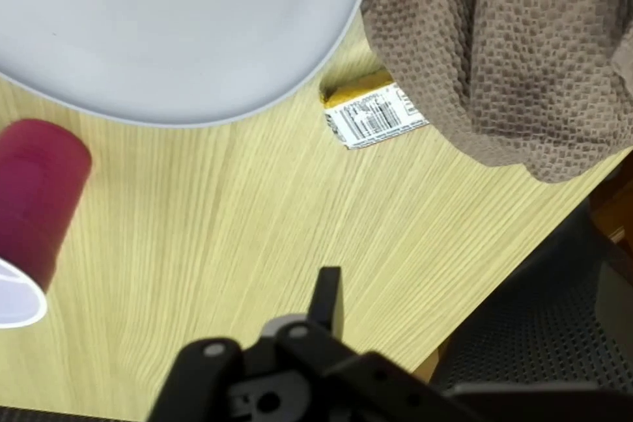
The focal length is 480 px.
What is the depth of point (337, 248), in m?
0.434
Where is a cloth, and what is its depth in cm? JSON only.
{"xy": [540, 84], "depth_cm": 22.4}
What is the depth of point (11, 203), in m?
0.275
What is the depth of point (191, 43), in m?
0.283
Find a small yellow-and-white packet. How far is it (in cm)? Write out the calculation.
Location: (378, 114)
Edge pixels: (359, 79), (384, 139)
Size in pixels = sqrt((384 - 359)^2 + (139 - 79)^2) = 65 px
Physical size ≈ 4.0 cm
Depth = focal length * physical size / size in pixels = 480 * 4.0 / 65 = 29.5 cm
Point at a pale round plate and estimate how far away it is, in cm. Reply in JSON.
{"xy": [155, 51], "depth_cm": 28.7}
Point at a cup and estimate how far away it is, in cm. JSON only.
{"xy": [23, 189], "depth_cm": 28.6}
